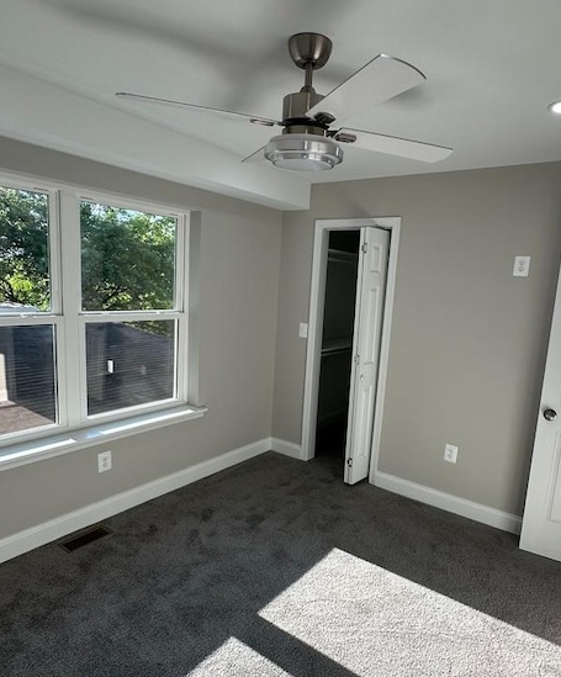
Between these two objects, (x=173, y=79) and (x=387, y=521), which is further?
(x=387, y=521)

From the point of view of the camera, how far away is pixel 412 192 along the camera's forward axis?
3.41 m

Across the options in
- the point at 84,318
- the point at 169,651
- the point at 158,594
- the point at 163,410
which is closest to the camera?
the point at 169,651

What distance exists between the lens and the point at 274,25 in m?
1.65

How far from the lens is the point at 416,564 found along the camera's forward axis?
2651 mm

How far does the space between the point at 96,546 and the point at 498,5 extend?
3004 mm

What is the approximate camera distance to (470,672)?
1.87m

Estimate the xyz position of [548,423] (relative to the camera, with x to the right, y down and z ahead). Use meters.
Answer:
(1.59, 0.51, 2.77)

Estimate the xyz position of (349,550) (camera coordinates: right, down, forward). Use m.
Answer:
(0.41, 1.27, 2.77)

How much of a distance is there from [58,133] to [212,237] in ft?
4.33

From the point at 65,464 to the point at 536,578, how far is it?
2763 millimetres

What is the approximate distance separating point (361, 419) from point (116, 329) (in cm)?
185

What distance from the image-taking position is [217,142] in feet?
9.77

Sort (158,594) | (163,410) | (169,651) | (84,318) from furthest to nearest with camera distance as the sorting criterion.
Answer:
(163,410)
(84,318)
(158,594)
(169,651)

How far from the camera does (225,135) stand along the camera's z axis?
281cm

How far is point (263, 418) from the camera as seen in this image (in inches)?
166

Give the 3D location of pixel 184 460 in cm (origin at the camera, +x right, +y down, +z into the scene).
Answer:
(-71, 91, 353)

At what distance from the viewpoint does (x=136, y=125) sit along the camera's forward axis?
2653 millimetres

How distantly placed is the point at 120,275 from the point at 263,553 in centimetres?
190

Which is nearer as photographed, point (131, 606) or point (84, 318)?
point (131, 606)

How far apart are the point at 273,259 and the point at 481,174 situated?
1685mm

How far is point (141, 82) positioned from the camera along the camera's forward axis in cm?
215
